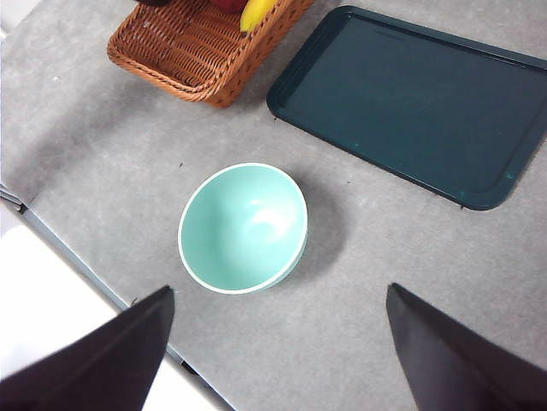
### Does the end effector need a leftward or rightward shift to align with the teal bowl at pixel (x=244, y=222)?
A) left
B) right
A) left

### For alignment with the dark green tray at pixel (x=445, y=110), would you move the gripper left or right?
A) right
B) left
A) right

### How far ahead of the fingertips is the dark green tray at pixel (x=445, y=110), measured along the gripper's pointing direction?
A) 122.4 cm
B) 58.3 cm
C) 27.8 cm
C) 27.8 cm

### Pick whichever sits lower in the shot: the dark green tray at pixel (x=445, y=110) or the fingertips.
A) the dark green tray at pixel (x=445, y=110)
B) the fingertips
B) the fingertips

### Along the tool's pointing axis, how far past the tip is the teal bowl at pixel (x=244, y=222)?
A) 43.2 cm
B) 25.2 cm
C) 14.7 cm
B) 25.2 cm

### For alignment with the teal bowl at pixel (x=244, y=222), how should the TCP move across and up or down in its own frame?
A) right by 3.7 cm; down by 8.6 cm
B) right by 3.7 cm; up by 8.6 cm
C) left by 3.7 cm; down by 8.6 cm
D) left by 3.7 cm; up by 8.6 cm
C) left by 3.7 cm; down by 8.6 cm

